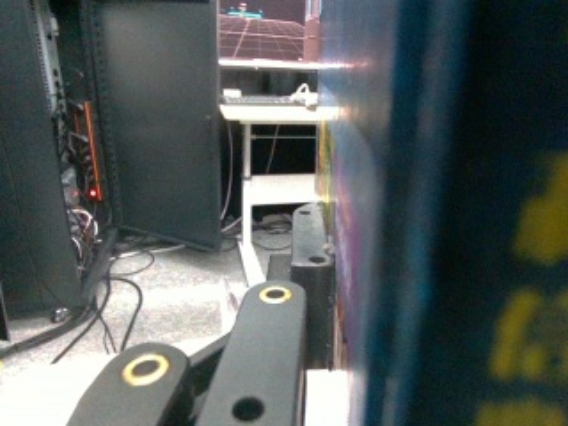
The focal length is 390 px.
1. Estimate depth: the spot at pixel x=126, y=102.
~165.8 cm
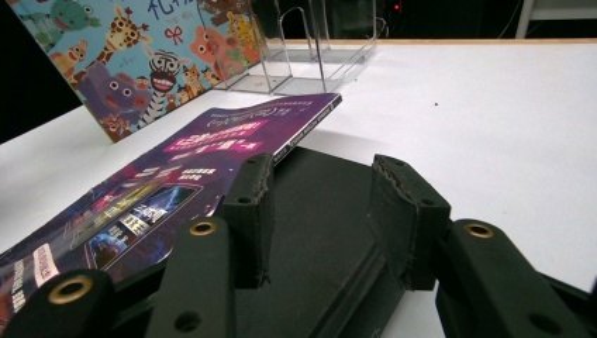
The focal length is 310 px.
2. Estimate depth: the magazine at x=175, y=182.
~20.5 cm
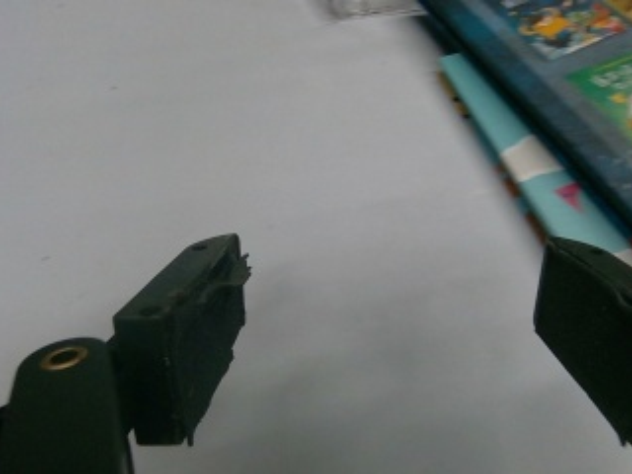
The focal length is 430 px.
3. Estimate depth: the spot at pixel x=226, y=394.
~11.4 cm
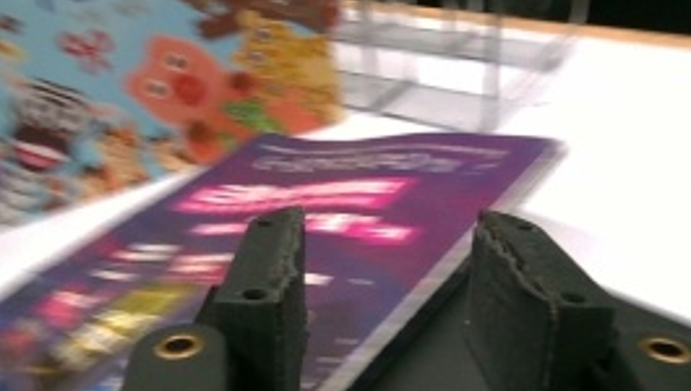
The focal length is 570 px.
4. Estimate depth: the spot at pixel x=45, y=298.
~24.1 cm
